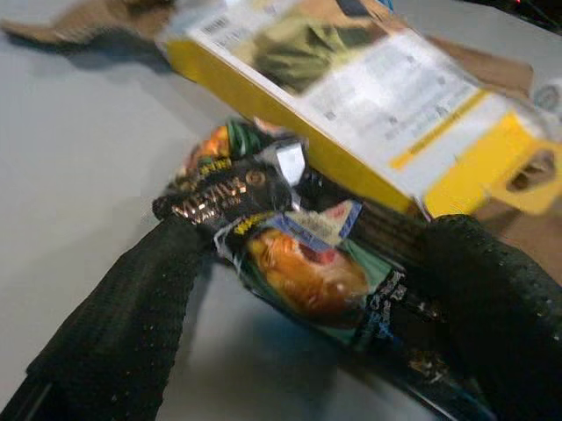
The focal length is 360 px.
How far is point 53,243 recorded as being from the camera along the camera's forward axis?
0.378 feet

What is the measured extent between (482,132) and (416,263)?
3.20 inches

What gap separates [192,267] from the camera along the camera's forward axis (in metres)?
0.093

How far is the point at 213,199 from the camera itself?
105 millimetres

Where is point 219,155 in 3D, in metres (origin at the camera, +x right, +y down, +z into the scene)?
(-0.022, -0.018, 0.120)

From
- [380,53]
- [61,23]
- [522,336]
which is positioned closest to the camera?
[522,336]

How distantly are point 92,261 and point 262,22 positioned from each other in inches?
5.66

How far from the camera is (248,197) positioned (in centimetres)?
10.8

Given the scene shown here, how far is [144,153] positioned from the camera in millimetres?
157

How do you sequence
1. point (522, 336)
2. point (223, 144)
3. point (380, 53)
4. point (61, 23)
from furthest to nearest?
point (61, 23), point (380, 53), point (223, 144), point (522, 336)

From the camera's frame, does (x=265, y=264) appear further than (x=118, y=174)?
No

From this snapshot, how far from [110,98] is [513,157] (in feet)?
0.626

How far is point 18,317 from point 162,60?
0.586 ft

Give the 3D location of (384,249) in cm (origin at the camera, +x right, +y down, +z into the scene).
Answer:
(2.9, 1.1, 10.3)

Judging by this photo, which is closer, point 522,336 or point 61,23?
point 522,336

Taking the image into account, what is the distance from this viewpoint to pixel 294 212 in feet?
0.355

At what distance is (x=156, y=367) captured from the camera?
0.070m

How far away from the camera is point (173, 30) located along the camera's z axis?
0.638ft

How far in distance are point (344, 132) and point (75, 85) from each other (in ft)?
0.472

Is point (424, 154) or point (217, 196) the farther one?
point (424, 154)

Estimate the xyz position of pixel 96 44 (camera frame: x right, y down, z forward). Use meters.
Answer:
(-0.111, -0.097, 0.209)

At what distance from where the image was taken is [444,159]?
5.54 inches

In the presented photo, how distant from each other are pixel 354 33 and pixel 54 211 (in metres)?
0.152
